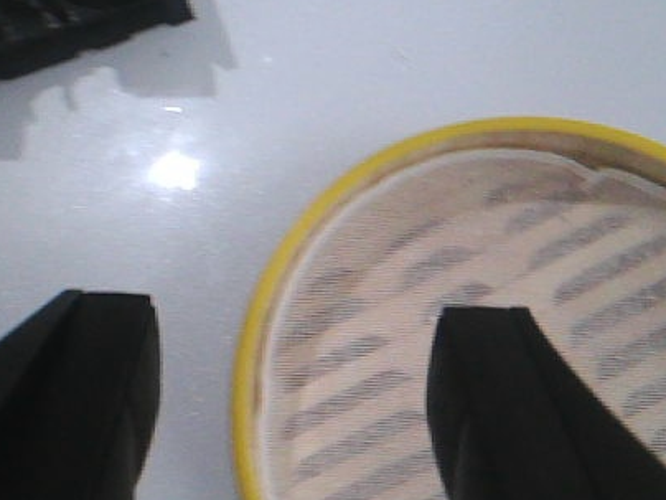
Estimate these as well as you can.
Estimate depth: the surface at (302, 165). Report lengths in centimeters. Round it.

45

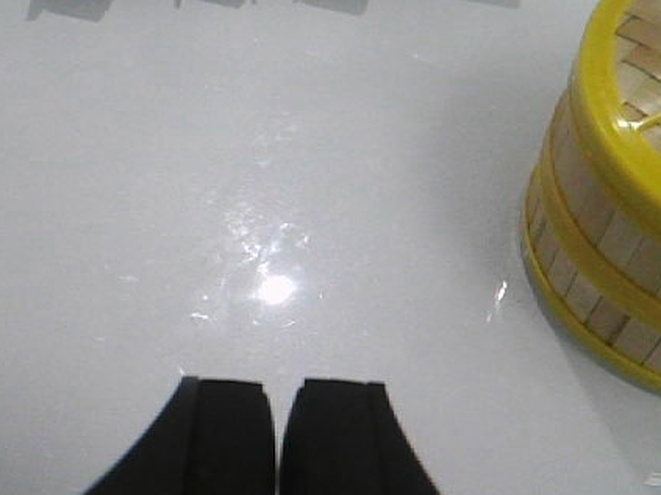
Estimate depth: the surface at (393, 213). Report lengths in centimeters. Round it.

50

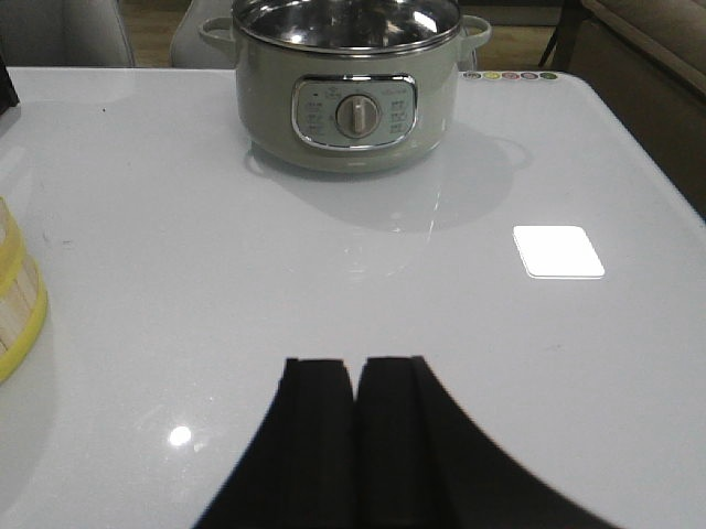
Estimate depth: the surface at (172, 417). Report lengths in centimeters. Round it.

36

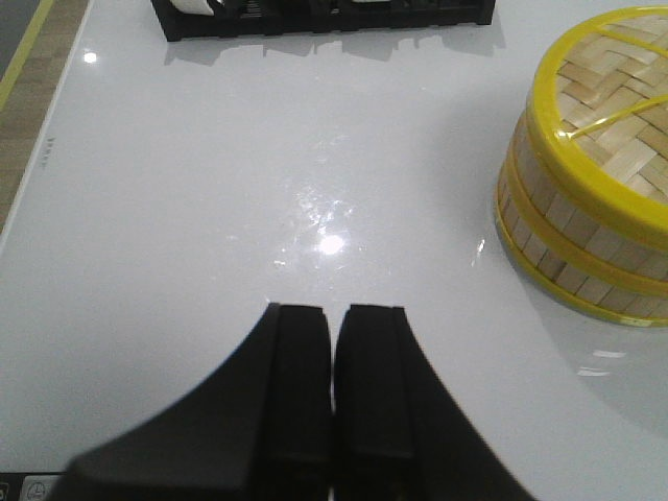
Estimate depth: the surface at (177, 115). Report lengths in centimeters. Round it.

58

